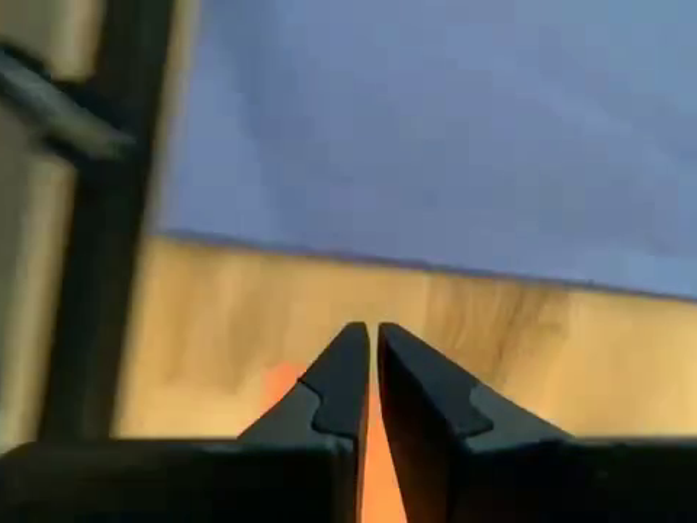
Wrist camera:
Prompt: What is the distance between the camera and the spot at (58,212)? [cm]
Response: 14.9 cm

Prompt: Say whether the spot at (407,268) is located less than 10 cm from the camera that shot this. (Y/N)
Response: N

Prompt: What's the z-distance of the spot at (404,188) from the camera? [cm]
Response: 15.4 cm

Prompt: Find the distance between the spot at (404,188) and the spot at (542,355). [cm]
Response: 6.9 cm

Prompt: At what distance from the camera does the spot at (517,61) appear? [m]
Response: 0.153 m

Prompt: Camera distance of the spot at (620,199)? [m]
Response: 0.149 m

